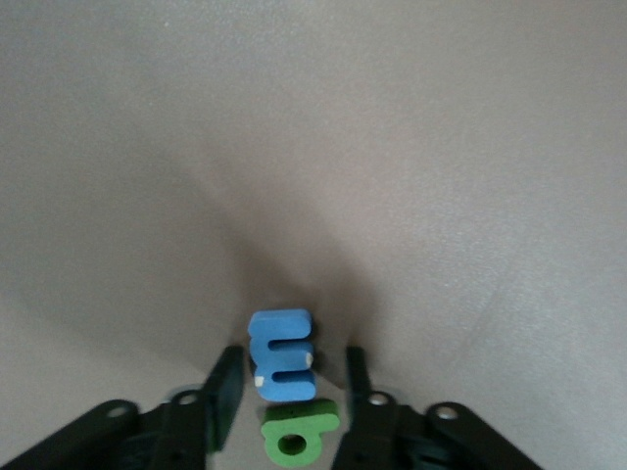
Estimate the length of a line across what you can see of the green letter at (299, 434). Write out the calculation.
Physical span: about 3.0 cm
Opposite edges: (265, 440), (337, 428)
Span in pixels = sqrt((337 - 265)^2 + (440 - 428)^2) = 73 px
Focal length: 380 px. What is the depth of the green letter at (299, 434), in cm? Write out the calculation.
Depth = focal length * physical span / span in pixels = 380 * 3.0 / 73 = 15.6 cm
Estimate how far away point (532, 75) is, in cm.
13.0
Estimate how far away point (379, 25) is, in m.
0.127
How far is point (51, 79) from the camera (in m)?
0.132
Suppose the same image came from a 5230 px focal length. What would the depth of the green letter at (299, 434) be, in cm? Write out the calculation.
Depth = focal length * physical span / span in pixels = 5230 * 3.0 / 73 = 214.9 cm
